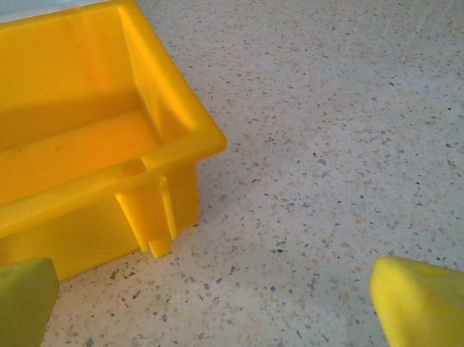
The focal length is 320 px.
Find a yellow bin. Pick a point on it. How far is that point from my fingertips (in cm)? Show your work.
Where the fingertips would meet: at (212, 273), depth: about 9.3 cm
Yellow bin: at (79, 131), depth: about 21.6 cm
Ahead = object depth - fingertip depth = 21.6 - 9.3 = 12.3 cm
Right of the fingertips: about -8.9 cm
Down from the fingertips: about -5.2 cm
Distance = sqrt(ahead^2 + right^2 + down^2) = sqrt(12.3^2 + (-8.9)^2 + (-5.2)^2) = 16.0 cm
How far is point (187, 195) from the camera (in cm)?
14.0
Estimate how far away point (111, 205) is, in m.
0.118
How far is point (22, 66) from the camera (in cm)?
17.2
